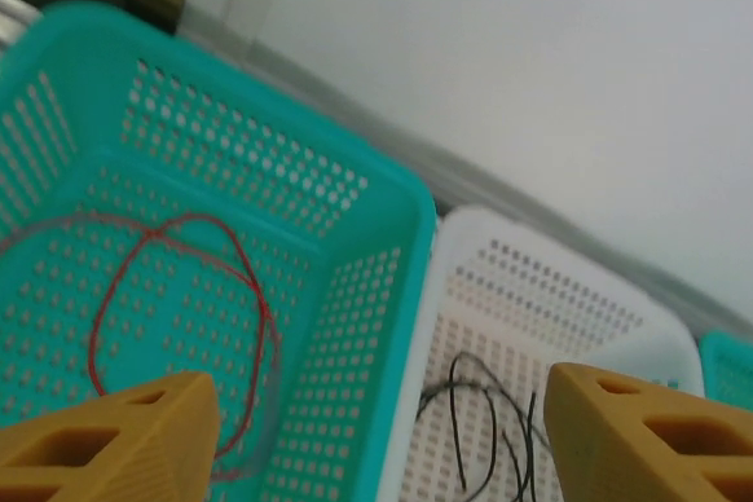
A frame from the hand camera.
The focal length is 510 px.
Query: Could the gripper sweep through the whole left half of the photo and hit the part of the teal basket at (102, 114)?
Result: Yes.
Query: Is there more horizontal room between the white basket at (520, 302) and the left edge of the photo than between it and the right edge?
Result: Yes.
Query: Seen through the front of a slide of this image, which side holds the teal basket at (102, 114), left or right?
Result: Left.
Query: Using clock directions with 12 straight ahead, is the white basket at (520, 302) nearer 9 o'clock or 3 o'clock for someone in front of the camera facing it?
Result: 9 o'clock.
